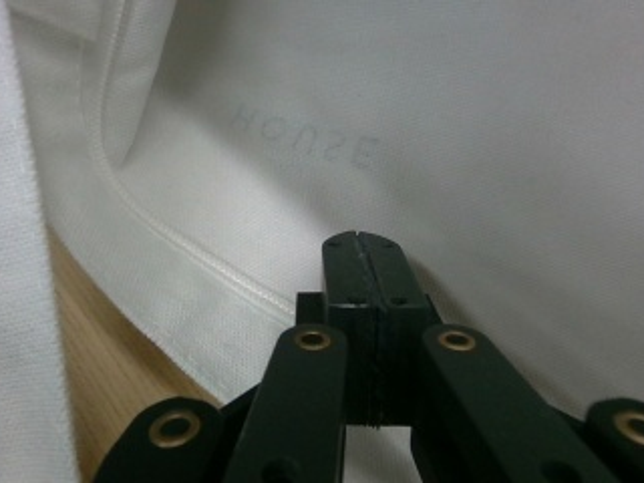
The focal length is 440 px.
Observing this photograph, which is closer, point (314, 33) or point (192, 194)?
point (314, 33)

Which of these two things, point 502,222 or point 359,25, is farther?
point 359,25

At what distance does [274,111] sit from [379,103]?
0.039 metres

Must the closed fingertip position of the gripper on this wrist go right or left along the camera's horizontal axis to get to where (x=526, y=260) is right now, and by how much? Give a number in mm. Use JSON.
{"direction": "right", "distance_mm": 41}

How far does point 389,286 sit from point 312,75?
0.261 ft

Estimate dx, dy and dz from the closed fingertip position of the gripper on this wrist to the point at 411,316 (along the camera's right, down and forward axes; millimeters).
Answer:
(9, 6, -31)

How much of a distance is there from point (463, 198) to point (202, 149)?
0.097 m

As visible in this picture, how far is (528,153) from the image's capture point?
0.329ft

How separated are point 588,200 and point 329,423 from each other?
0.246 feet

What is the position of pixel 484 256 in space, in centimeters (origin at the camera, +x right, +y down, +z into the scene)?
(4.2, 0.4, 11.3)

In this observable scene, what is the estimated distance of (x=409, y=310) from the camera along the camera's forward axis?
82 millimetres

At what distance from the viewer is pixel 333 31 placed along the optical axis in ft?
0.434

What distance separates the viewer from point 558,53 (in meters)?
0.103

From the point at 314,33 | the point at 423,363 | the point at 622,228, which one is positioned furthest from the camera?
the point at 314,33

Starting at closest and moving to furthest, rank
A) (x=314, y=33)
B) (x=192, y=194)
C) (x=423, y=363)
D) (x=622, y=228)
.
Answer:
(x=423, y=363), (x=622, y=228), (x=314, y=33), (x=192, y=194)

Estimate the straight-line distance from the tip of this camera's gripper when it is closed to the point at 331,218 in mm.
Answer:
32

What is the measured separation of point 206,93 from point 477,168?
0.338 ft

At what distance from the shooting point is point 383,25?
0.137m

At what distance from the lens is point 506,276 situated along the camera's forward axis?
0.110m

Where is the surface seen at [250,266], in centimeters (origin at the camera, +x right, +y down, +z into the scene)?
(-2.3, 0.8, 14.0)

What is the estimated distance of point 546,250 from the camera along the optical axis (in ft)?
0.327

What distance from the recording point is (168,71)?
6.44 inches

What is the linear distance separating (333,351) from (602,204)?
68mm

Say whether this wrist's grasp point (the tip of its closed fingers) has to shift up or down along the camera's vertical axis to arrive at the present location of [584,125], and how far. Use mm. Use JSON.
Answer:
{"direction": "up", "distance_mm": 36}

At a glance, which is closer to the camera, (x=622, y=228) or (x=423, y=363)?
(x=423, y=363)

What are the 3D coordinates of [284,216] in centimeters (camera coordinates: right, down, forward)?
(-1.2, -0.8, 14.6)

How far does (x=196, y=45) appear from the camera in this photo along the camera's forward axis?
15.6 cm
